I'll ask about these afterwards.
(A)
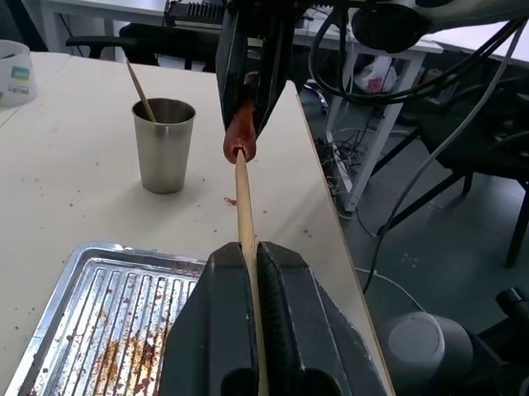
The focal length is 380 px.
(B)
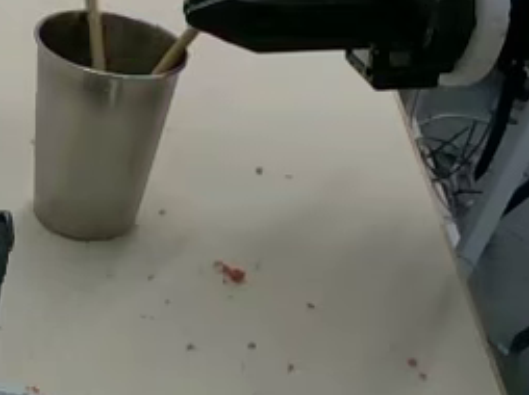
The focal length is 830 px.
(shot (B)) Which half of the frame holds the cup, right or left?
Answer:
left
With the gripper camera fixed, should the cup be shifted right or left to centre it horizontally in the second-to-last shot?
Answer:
right
